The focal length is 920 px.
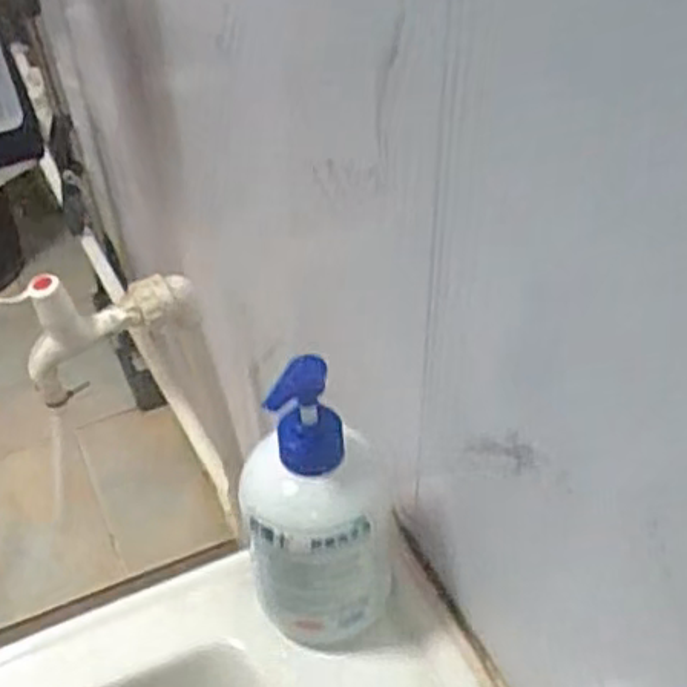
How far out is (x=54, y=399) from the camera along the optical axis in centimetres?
69.4

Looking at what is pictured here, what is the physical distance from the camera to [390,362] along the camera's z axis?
75.8 cm

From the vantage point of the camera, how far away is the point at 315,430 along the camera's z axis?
42.6 centimetres

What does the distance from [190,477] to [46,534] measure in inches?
8.21

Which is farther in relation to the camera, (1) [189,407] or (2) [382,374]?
(1) [189,407]

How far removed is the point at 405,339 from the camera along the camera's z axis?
2.438 feet

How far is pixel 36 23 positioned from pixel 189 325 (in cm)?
59.2

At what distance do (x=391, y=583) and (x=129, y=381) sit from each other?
92.9cm

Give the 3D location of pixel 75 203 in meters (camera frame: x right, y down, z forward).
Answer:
(-0.384, -0.200, 1.328)

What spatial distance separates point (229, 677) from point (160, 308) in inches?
11.94

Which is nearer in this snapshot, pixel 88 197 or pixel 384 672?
pixel 384 672

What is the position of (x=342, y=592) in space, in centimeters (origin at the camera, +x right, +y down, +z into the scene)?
(0.0, 12.7, 45.9)

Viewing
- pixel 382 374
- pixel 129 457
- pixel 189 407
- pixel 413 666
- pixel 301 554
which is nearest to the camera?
pixel 301 554

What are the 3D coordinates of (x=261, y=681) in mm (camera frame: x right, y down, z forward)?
(-45, 185, 489)

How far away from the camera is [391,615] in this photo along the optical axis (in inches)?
20.04

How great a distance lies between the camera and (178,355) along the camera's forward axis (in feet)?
3.469

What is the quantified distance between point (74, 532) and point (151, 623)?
0.748 m

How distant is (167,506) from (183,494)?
2.7 cm

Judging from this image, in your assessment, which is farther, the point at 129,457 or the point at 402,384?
the point at 129,457

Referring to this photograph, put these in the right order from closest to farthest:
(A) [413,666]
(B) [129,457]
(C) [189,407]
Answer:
(A) [413,666]
(C) [189,407]
(B) [129,457]

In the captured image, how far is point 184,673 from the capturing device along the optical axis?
0.493 meters

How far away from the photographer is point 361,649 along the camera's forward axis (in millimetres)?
502

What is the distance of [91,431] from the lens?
1.337 metres
